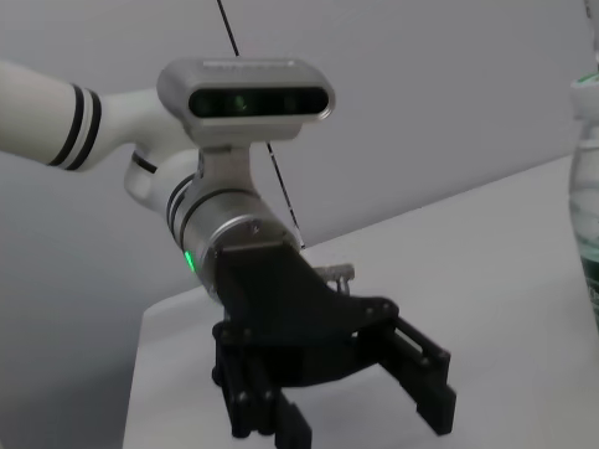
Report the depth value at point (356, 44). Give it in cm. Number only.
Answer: 82.6
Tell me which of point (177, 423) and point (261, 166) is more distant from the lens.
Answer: point (261, 166)
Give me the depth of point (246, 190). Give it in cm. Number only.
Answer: 47.0
